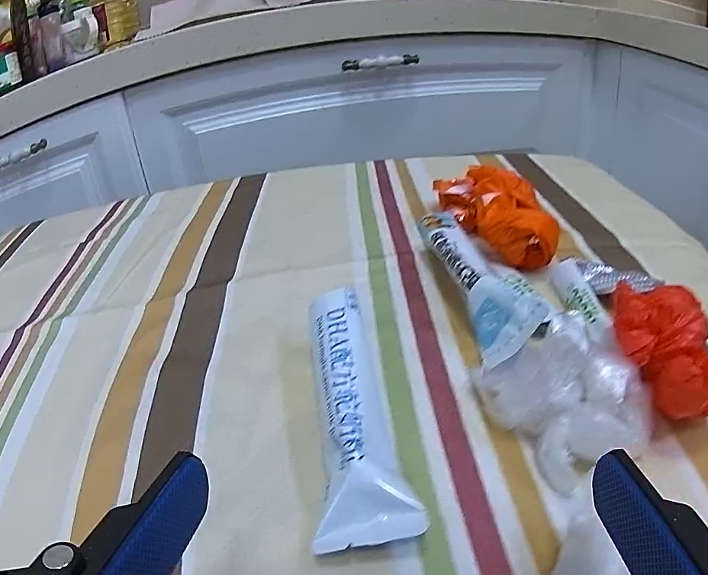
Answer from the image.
**Question:** Now find how far the striped table at column 96, row 329 is from pixel column 441, row 1.
**Answer:** approximately 63.8 centimeters

**Question:** Is pixel column 476, row 322 farther from the camera than pixel column 560, row 56? (yes/no)
**Answer:** no

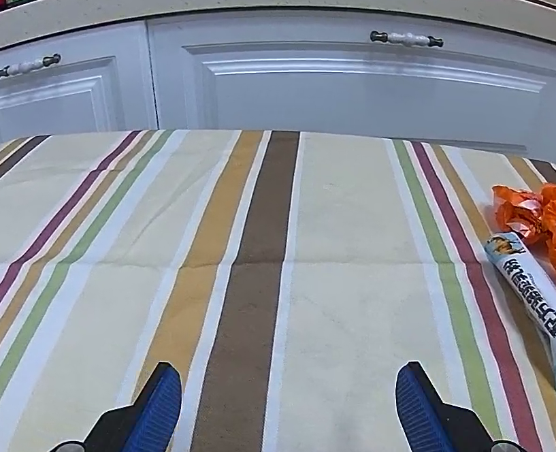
**Question:** Now find how far pixel column 194, row 367 is from pixel column 443, row 15.
**Answer:** approximately 61.5 centimeters

**Question:** Is the cloth at column 85, row 303 farther from the camera than pixel column 120, row 33? (yes/no)
**Answer:** no

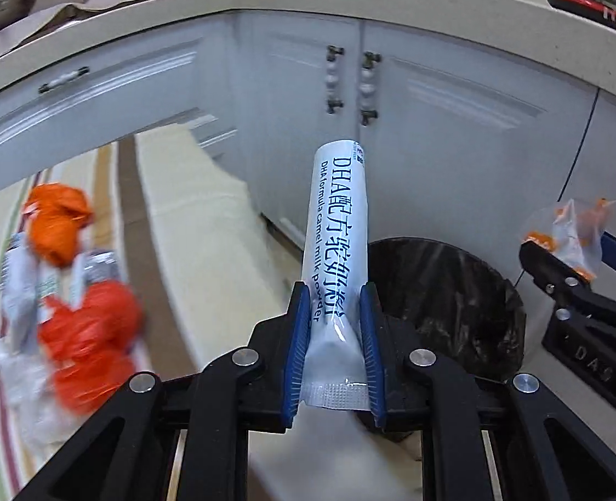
**Question:** Now find how far the white milk-powder sachet at column 335, row 240 is from the bin at column 444, row 294.
**Answer:** approximately 40.6 centimeters

**Question:** Is the bin at column 444, row 294 farther from the camera than the white milk-powder sachet at column 335, row 240? (yes/no)
**Answer:** yes

